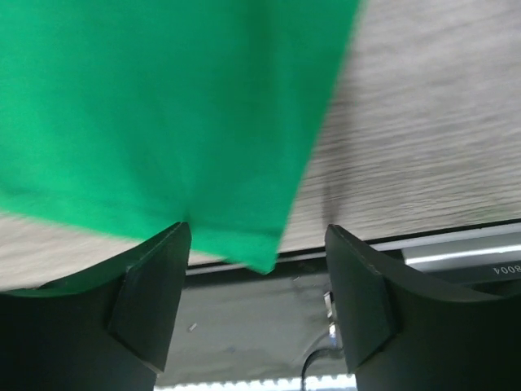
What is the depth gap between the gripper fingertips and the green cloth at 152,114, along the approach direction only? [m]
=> 0.025 metres.
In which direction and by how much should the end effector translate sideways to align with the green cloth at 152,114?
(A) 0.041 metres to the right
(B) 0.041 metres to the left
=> B
